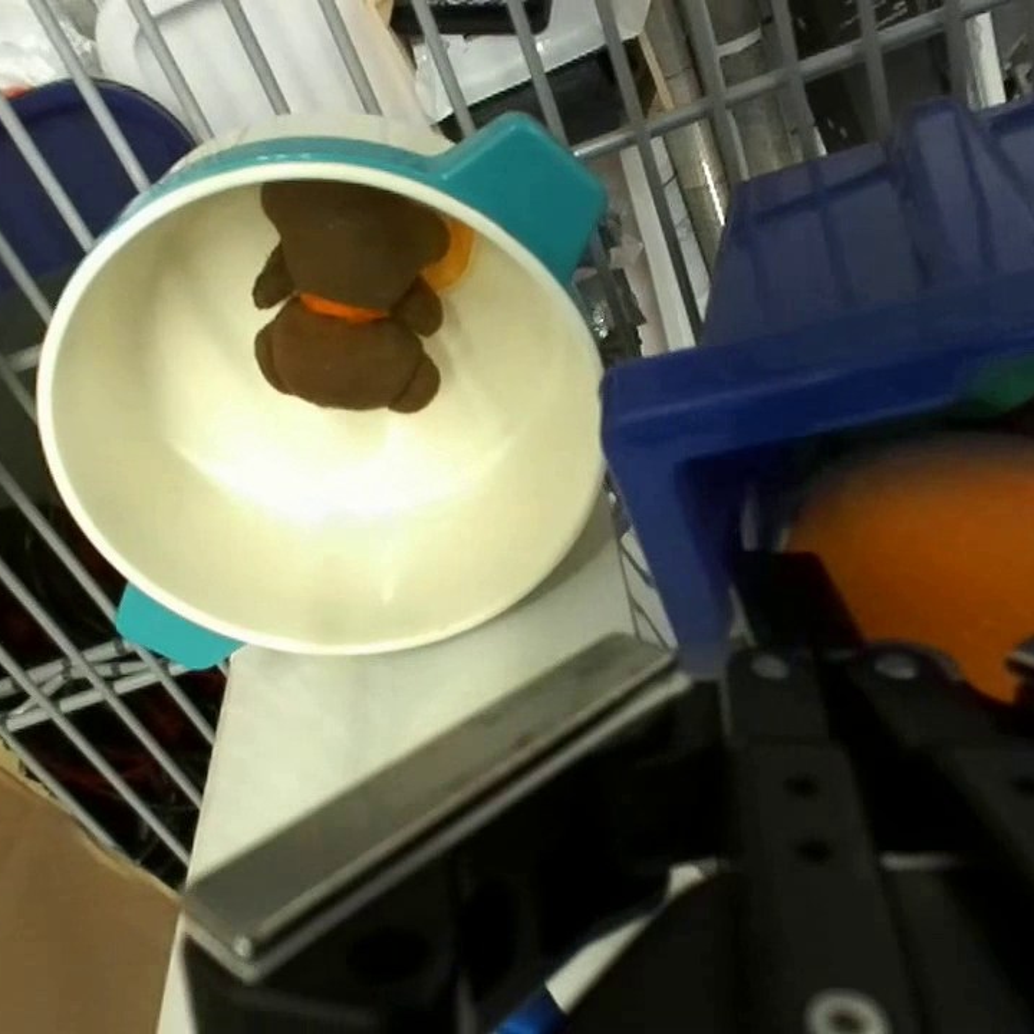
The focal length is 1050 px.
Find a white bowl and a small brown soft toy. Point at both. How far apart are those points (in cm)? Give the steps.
White bowl: at (333, 533), depth ≈ 27.4 cm
Small brown soft toy: at (365, 260), depth ≈ 24.2 cm
Offset in the image plane ≈ 6.5 cm
Depth offset = 27.4 - 24.2 = 3.2 cm
Straight-line distance = √(offset in the image plane² + depth offset²) = √(6.5² + 3.2²) = 7.2 cm
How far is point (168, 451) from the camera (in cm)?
26.0
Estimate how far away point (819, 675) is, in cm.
13.1
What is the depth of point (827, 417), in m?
0.159
